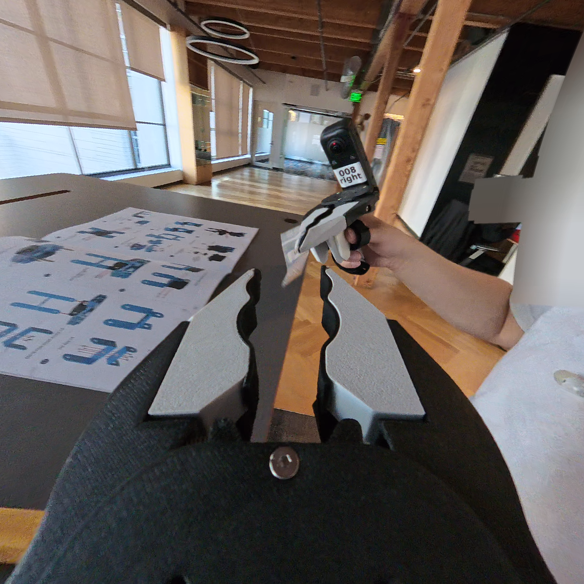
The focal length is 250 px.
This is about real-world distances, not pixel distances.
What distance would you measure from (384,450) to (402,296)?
2994 millimetres

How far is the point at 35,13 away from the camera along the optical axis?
272.0 cm

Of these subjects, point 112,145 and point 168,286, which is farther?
point 112,145

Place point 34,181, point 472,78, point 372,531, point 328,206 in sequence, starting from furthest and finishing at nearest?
point 472,78
point 34,181
point 328,206
point 372,531

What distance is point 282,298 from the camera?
32.5 cm

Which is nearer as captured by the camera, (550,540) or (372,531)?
(372,531)

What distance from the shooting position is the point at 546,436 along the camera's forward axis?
7.93 inches

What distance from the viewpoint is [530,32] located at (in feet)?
10.593

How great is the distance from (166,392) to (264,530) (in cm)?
4.2

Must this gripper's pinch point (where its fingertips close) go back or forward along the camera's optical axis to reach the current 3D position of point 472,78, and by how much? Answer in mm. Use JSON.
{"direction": "forward", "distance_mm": 3771}

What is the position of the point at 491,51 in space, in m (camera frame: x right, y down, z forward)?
(2.892, -3.483, 3.554)

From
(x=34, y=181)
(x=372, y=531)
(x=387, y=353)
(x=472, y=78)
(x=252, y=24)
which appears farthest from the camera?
(x=252, y=24)

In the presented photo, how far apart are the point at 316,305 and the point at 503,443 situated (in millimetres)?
2151

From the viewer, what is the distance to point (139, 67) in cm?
421.0

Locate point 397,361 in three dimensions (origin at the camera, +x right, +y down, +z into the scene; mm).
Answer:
(33, 22, 77)

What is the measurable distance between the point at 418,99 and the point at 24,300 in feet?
8.534

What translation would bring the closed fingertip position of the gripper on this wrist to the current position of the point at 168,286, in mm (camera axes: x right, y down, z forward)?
(-148, 8, 143)

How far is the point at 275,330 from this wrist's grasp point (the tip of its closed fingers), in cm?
13.3

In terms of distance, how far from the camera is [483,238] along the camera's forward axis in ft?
8.645

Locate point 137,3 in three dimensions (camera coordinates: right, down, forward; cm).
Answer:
(-239.3, -448.7, 380.6)

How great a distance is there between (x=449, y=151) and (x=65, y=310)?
5.575 meters

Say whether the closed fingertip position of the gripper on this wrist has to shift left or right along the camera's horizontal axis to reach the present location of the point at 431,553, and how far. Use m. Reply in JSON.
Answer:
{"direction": "right", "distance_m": 0.023}

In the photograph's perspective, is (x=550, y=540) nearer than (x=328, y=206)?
Yes

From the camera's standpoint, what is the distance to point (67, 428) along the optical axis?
163 mm

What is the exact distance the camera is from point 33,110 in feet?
9.507

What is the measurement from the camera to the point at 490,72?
137.50 inches

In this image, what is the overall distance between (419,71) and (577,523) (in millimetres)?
2696
